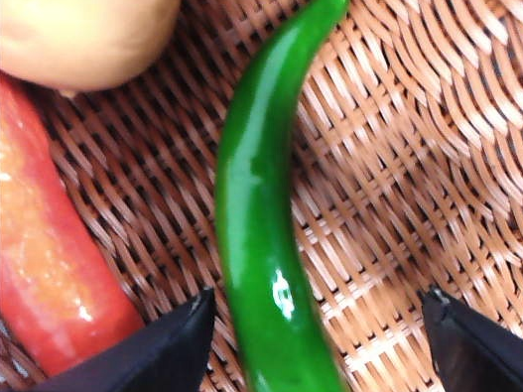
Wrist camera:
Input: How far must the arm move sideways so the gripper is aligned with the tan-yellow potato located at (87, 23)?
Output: 2.0 in to the left
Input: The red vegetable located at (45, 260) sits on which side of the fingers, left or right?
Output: Left
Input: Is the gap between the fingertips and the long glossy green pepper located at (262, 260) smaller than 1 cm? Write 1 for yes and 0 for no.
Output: 0
